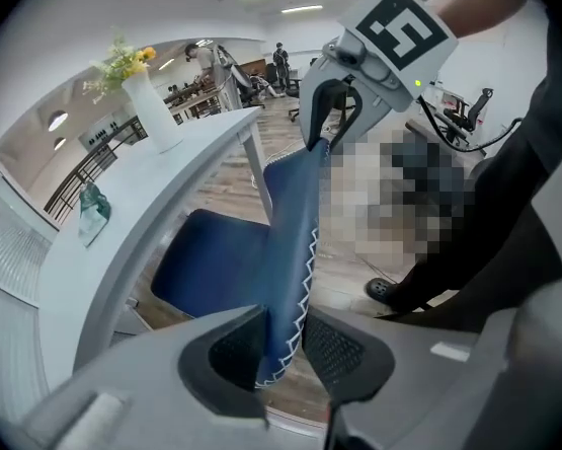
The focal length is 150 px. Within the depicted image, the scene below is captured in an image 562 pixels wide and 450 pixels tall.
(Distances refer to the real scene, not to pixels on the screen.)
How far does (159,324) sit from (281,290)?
1.250 meters

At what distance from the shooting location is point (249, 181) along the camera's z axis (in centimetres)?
145.6

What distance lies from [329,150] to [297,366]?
88.1 centimetres

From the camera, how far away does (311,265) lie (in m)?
0.114

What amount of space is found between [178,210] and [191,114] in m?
3.817

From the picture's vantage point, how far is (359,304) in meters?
0.711

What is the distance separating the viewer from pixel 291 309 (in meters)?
0.100

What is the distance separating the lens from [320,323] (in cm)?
8.3

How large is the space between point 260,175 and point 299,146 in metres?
1.363

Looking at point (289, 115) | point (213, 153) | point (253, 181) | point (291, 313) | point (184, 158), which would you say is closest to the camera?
point (291, 313)

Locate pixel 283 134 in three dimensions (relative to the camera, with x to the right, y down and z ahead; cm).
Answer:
(2.6, -129.0, 200.3)

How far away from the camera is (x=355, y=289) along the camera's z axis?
76.4 centimetres

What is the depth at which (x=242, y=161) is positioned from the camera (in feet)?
5.631

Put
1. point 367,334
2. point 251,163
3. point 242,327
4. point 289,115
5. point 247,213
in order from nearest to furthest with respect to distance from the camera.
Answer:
point 367,334 < point 242,327 < point 251,163 < point 247,213 < point 289,115

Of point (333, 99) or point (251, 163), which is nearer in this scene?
point (333, 99)

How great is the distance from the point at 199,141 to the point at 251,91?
140.11 inches

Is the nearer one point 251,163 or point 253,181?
point 251,163

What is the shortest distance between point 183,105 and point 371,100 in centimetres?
269.6

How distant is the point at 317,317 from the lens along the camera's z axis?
88 mm

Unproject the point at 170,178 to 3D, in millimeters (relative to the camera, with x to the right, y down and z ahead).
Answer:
(-209, -89, 250)

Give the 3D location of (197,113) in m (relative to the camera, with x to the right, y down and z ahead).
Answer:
(-1.870, -2.544, 2.790)

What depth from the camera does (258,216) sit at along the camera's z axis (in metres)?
1.182

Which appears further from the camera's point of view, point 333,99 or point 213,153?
point 213,153
